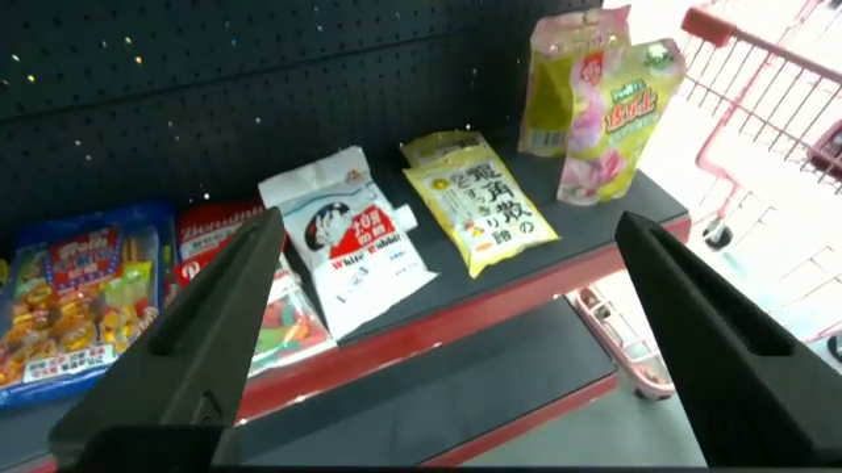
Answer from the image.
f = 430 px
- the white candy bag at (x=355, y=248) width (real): 12.3 cm
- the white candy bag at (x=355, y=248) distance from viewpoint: 49.7 cm
